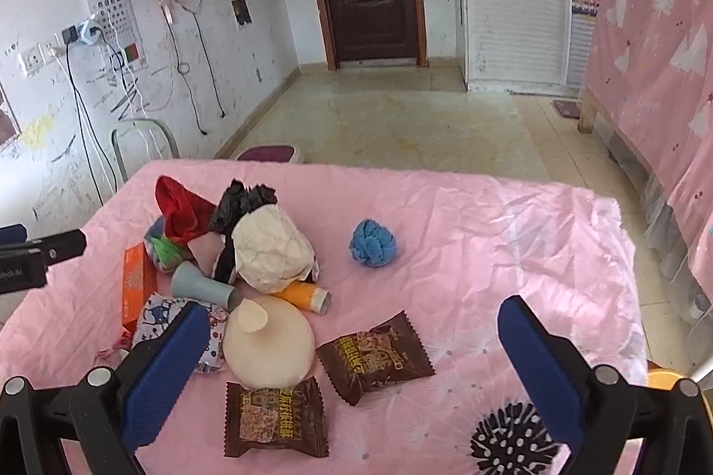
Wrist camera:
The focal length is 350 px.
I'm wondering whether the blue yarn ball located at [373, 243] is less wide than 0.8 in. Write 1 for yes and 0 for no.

0

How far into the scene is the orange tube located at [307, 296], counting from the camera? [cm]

Roughly 23.1 cm from the viewpoint.

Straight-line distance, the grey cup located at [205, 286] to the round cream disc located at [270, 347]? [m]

That's roughly 0.071 m.

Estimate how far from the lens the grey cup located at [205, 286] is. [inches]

Approximately 9.3 in.

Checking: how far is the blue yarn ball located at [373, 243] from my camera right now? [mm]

The blue yarn ball located at [373, 243] sits about 244 mm away.

